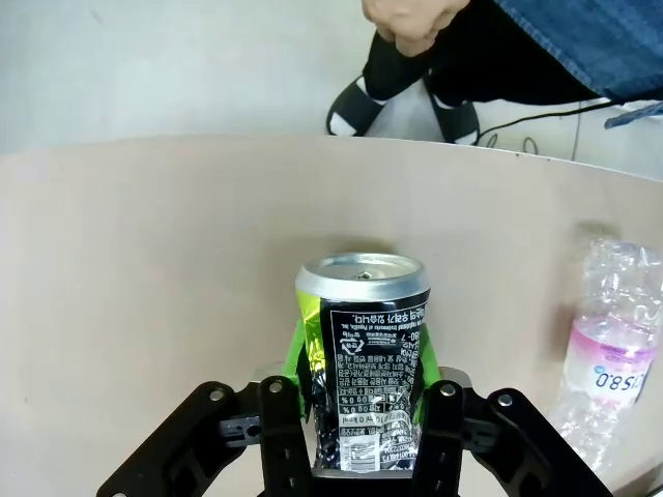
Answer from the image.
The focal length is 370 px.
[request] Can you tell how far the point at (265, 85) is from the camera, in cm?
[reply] 75.8 centimeters
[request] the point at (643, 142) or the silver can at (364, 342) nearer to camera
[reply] The silver can at (364, 342)
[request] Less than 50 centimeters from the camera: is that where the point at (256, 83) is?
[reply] No
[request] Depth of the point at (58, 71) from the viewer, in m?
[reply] 0.667 meters
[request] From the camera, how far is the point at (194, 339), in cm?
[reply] 15.9 centimeters
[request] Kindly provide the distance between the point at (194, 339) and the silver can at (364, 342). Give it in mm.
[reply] 86 millimeters
